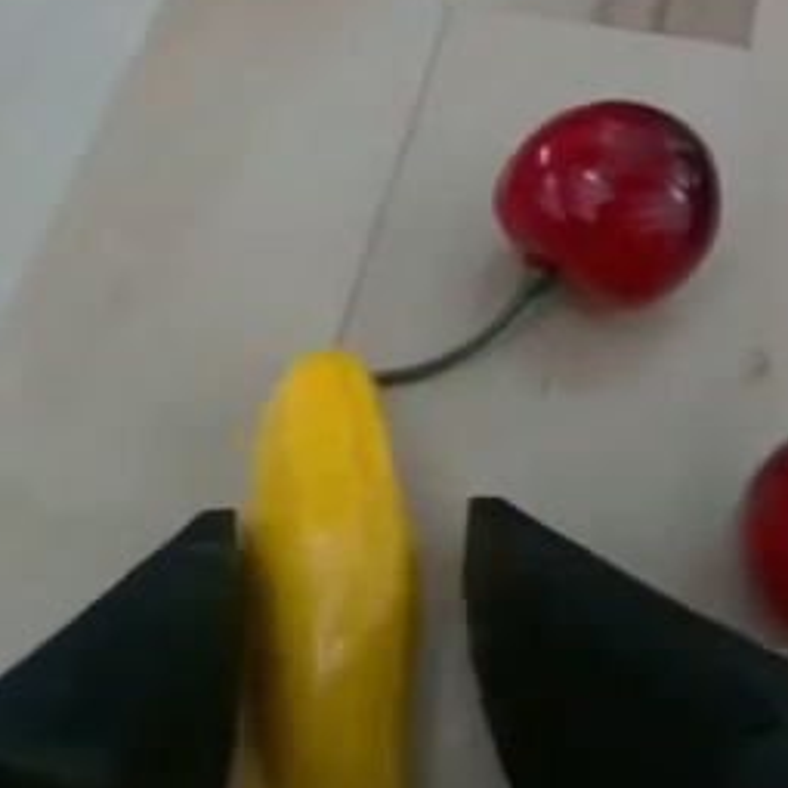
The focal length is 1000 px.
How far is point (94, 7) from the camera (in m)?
0.157
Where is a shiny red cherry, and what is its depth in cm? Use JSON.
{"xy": [604, 205], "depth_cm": 11.2}
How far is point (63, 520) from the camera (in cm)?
11.7
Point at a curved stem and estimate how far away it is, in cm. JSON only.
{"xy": [536, 285], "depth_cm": 12.3}
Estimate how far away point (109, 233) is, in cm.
13.6
